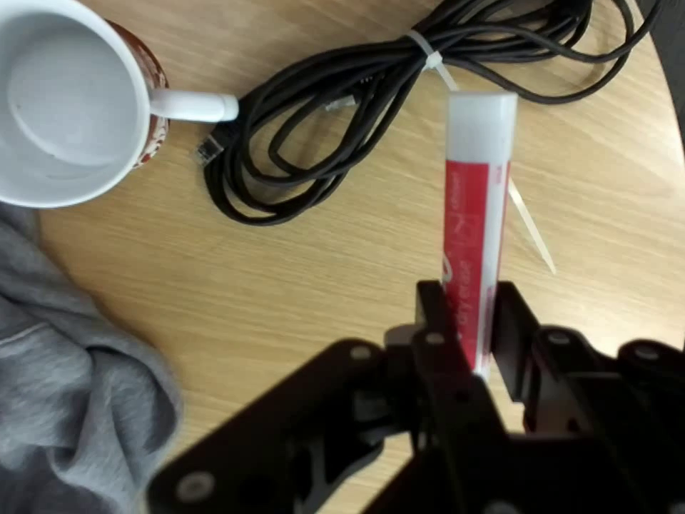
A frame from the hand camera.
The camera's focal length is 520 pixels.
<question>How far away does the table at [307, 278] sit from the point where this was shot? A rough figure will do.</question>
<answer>368 mm</answer>
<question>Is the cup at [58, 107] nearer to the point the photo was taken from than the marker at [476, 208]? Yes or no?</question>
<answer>no</answer>
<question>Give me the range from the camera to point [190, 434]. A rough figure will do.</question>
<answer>385 mm</answer>
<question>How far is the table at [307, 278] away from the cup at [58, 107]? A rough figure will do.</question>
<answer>179 mm</answer>
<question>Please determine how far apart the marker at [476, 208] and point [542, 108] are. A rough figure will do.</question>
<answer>265 mm</answer>
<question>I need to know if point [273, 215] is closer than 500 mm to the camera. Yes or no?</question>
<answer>yes</answer>
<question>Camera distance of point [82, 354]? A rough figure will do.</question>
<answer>297 mm</answer>
